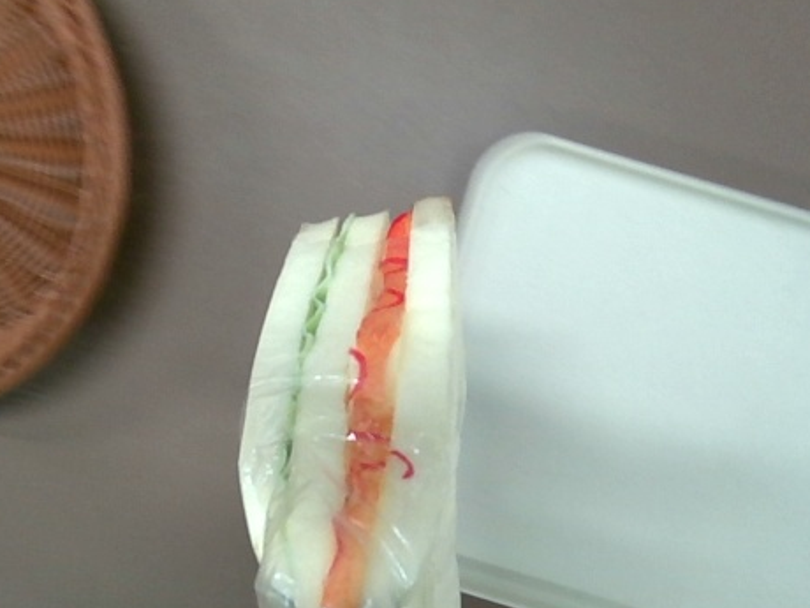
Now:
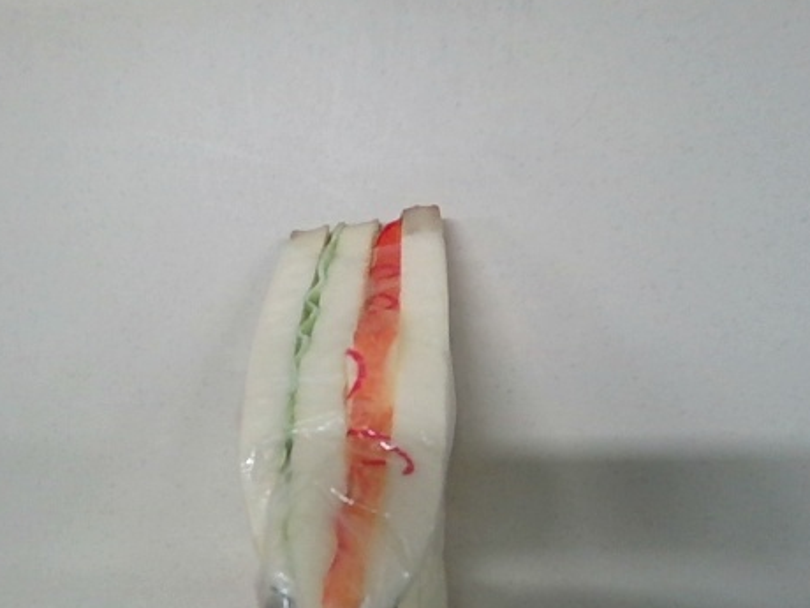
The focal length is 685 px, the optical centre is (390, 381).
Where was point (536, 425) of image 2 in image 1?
[801, 492]
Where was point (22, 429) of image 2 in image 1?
[517, 414]
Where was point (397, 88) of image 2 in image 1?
[800, 302]
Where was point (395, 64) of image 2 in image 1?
[804, 289]
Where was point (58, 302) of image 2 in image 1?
[566, 352]
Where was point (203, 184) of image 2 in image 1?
[674, 316]
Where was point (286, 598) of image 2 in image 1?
moved
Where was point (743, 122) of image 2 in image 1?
out of view
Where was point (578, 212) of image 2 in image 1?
out of view
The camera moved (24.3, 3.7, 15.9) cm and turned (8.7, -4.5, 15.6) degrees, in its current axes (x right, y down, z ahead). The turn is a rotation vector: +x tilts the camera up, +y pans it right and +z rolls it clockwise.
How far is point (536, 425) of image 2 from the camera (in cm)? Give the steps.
In image 1: (801, 492)
Lens distortion: small
Corrected for the turn = (801, 492) rotated by (-8.7, 4.5, -15.6) degrees = (920, 476)
Shift in x = 920 - 536 = 384 px
Pixels from centre = 920 - 390 = 530 px
Depth = (focal length · move right - pixels from centre · move ahead) / shift = (685 · 24.3 - 530 · 15.9) / 384 = (16645.5 - 8427) / 384 = 8218.5 / 384 = 21.4 cm
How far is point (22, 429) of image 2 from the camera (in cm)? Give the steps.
In image 1: (517, 414)
Lens distortion: small
Corrected for the turn = (517, 414) rotated by (-8.7, 4.5, -15.6) degrees = (594, 476)
Shift in x = 594 - 22 = 572 px
Pixels from centre = 594 - 390 = 204 px
Depth = (focal length · move right - pixels from centre · move ahead) / shift = (685 · 24.3 - 204 · 15.9) / 572 = (16645.5 - 3243.6) / 572 = 13401.9 / 572 = 23.4 cm
